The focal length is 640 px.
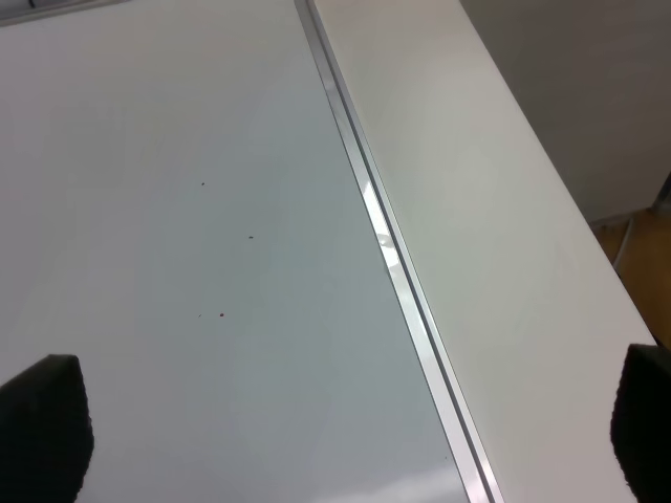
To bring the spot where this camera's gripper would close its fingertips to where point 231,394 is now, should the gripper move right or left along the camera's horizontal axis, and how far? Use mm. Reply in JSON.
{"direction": "left", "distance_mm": 66}

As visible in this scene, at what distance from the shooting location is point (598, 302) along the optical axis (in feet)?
1.36

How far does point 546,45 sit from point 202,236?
0.60m

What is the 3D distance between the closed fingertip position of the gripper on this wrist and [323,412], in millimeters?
258

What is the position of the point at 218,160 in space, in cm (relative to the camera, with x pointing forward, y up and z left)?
(49.9, 7.1, 9.3)

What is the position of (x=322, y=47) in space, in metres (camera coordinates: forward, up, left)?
(0.584, 0.186, 0.014)

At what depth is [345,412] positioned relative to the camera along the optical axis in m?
0.37

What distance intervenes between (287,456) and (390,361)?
0.08m

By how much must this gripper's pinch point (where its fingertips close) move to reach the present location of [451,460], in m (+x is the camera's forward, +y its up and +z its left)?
(0.233, -0.084, -0.060)

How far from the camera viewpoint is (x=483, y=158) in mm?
496

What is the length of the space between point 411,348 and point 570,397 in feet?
0.31

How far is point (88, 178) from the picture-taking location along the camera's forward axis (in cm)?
48.9

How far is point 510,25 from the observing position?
2.654 ft

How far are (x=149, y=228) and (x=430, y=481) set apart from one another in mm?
257

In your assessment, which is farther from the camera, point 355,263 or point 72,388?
point 355,263

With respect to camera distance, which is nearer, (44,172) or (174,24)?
(44,172)

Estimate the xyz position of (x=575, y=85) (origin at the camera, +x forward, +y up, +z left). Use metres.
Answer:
(0.929, 0.241, -0.342)

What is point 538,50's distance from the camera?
2.808ft

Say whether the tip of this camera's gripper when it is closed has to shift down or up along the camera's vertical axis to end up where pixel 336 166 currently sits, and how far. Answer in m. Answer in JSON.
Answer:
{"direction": "up", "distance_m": 0.097}

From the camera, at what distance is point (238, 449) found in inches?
14.10

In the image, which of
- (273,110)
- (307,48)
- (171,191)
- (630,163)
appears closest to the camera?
(171,191)

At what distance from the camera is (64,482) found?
4.31 inches

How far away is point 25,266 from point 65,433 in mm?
370

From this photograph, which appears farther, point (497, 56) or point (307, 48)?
point (497, 56)

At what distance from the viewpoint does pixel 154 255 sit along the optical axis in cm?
44.3

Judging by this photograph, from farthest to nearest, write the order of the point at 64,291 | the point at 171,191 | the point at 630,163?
the point at 630,163 > the point at 171,191 > the point at 64,291

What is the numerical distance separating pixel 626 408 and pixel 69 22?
637 millimetres
